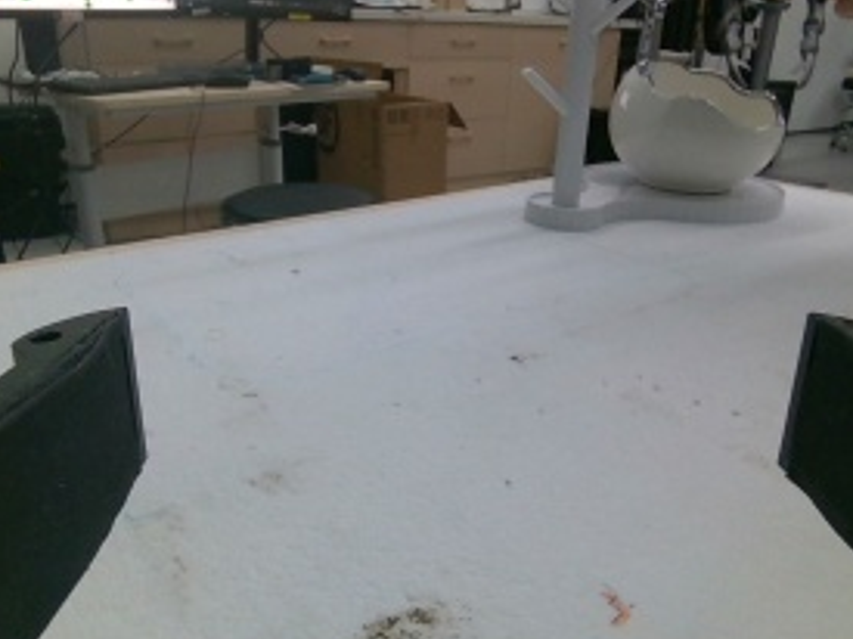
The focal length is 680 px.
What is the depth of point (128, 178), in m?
1.823
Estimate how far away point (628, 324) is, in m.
0.338
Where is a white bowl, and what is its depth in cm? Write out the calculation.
Location: (696, 131)
Opposite edges: (611, 113), (777, 151)
Span in the image = √((777 - 611)² + (151 - 113)²) = 170 px
True span ≈ 13.0 cm
Depth = focal length · true span / span in the image = 680 · 13.0 / 170 = 52.0 cm
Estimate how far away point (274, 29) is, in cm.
239.4
